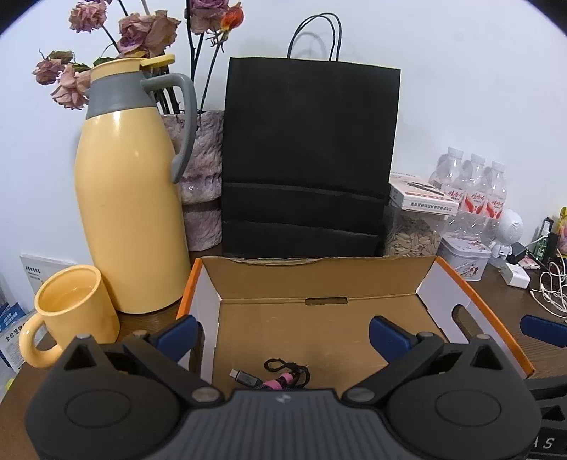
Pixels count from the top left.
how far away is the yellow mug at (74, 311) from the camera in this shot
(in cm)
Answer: 20.0 centimeters
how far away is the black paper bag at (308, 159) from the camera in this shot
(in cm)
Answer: 36.7 centimeters
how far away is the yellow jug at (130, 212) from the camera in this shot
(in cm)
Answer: 25.0 centimeters
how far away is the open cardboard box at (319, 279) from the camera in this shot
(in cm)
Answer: 33.5 centimeters
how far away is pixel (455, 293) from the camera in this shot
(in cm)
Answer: 29.1 centimeters
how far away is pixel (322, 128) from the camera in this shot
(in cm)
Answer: 34.1 centimeters
